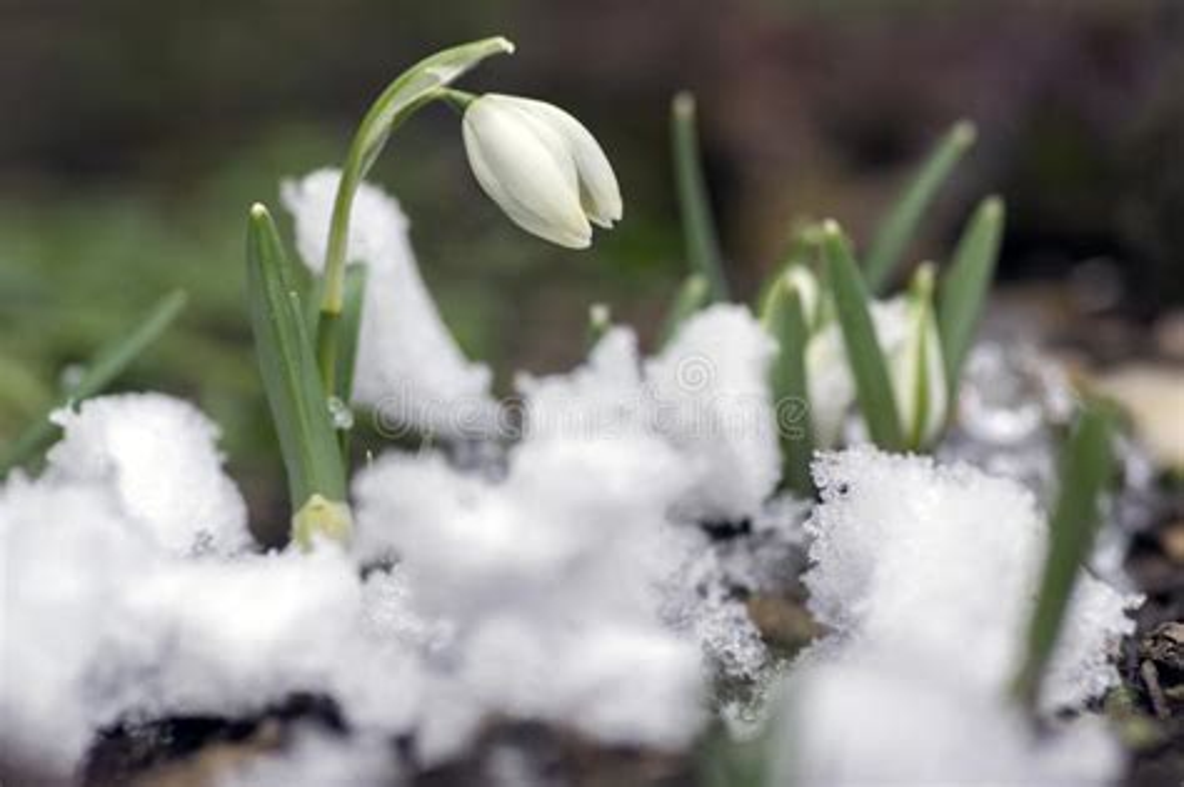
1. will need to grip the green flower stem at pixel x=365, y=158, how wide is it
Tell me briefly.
About 0.4 centimeters.
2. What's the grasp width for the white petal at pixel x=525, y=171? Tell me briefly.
Around 1.1 centimeters, I'd say.
